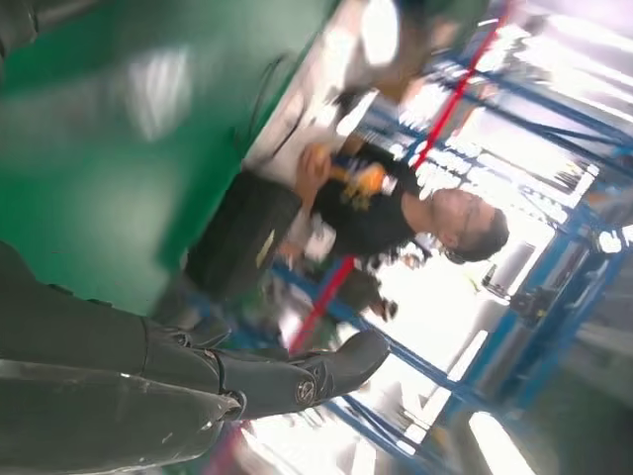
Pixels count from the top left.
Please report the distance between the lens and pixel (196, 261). I'd estimate 755 mm.
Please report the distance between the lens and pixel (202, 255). I'd estimate 756 mm.
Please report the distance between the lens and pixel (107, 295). I'd estimate 576 mm.
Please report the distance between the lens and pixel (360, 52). I'd estimate 932 mm.
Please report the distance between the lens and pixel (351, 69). I'd estimate 940 mm.
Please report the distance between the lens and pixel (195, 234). I'd estimate 719 mm.
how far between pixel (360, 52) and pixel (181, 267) Best guess: 595 mm.
